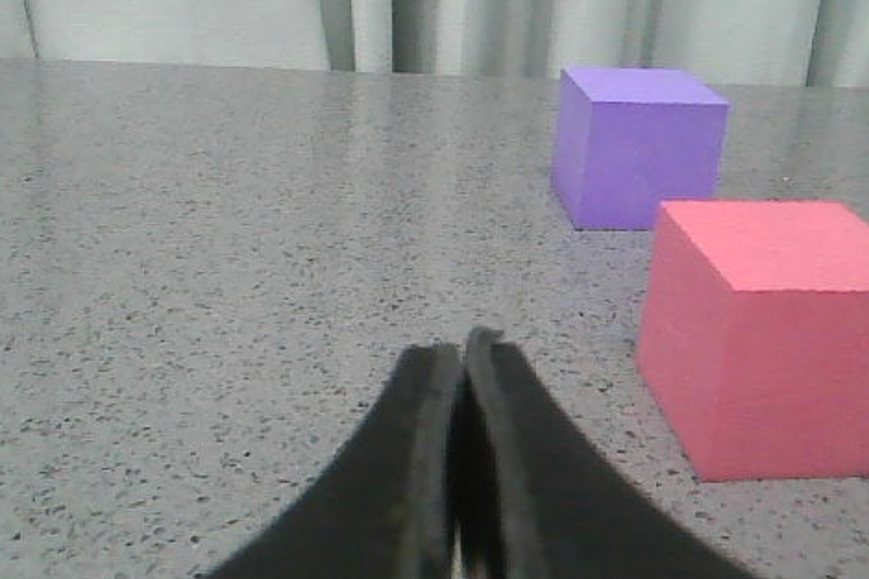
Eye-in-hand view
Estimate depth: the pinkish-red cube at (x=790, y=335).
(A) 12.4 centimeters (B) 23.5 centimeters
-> B
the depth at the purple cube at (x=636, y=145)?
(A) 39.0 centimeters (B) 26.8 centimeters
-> A
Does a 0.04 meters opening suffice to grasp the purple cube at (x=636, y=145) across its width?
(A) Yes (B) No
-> B
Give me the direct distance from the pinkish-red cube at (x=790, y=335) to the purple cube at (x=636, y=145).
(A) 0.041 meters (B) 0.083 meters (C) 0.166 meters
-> C
